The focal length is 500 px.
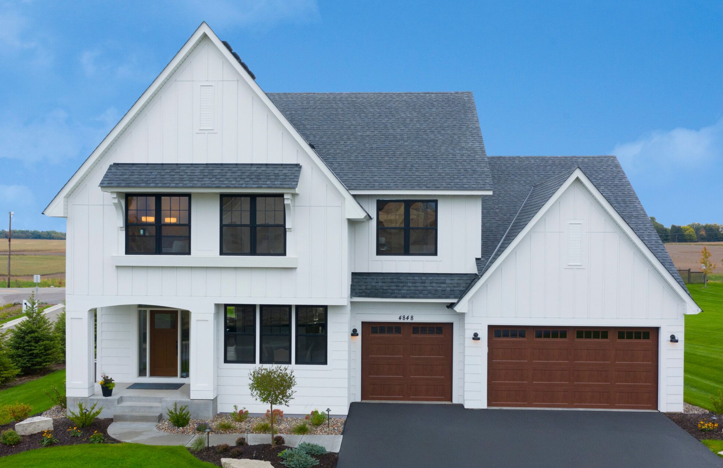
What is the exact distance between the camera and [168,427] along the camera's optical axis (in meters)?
12.3

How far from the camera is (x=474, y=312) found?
13977 millimetres

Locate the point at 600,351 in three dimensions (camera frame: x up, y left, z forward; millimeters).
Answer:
(-3259, -6657, 14123)

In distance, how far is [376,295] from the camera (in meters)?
14.3

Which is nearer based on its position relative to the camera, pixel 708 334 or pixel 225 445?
pixel 225 445

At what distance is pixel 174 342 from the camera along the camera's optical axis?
1476 cm

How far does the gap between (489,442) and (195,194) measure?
31.4 ft

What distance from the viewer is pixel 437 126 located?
17.4m

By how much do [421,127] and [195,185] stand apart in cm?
815

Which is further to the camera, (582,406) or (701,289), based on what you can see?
(701,289)

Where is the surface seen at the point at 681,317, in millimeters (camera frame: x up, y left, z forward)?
(-2282, -8700, 13861)

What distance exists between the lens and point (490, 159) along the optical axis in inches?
743

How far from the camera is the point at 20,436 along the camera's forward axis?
1146 centimetres

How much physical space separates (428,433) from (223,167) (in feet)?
27.8

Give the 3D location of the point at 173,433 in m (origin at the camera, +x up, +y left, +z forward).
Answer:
(-4.78, 4.51, 11.96)

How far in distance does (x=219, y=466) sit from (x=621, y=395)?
35.6 ft

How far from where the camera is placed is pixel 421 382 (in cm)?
1463

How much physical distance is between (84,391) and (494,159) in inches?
599

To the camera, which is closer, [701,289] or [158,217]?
[158,217]

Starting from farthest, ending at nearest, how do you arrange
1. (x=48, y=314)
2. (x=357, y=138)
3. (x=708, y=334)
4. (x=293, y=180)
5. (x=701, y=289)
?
(x=701, y=289), (x=48, y=314), (x=708, y=334), (x=357, y=138), (x=293, y=180)

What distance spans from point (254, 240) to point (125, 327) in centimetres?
482

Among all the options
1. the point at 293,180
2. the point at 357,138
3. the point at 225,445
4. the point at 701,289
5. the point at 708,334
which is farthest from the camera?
the point at 701,289

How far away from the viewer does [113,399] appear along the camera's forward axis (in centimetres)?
1305
